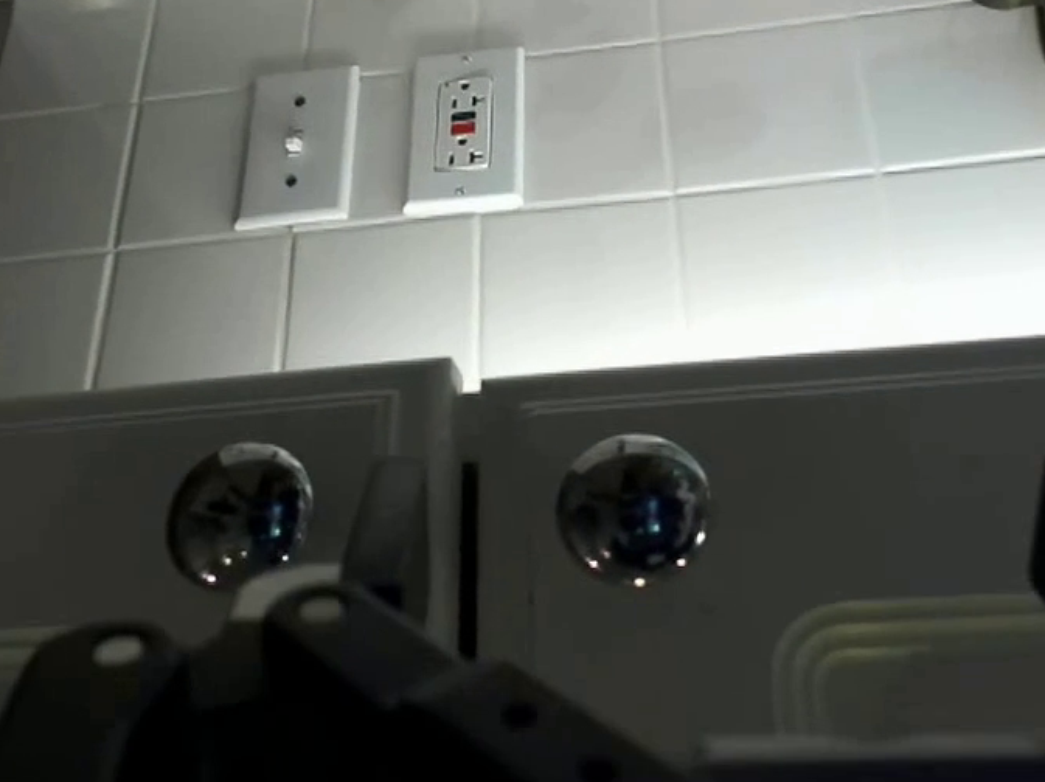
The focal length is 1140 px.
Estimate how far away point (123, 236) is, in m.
0.670
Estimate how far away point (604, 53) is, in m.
0.671
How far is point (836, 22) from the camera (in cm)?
65.5
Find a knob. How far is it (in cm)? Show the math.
Pixel: (239, 515)
Edges: (168, 544), (309, 480)
Apparent size = √((309 − 168)² + (544 − 480)²) = 155 px
Physical size ≈ 3.1 cm
Depth = focal length × physical size / apparent size = 1140 × 3.1 / 155 = 22.8 cm
